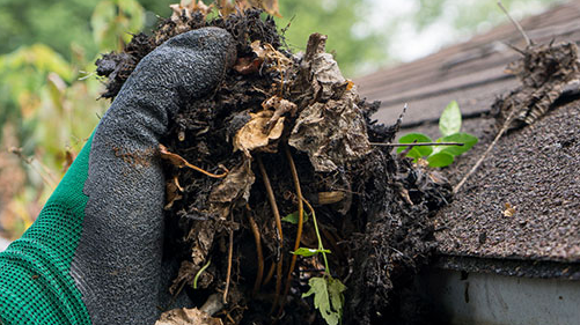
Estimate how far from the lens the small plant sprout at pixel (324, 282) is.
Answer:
31.4 cm from the camera.
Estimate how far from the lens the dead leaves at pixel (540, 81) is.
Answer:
42.5 cm from the camera.
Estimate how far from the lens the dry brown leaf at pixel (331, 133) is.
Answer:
30.8 cm from the camera.
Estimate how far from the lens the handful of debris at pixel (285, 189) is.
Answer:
32.2 cm from the camera.
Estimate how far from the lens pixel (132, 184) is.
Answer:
31.3 cm from the camera.
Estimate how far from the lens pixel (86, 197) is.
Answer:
31.4 cm from the camera.
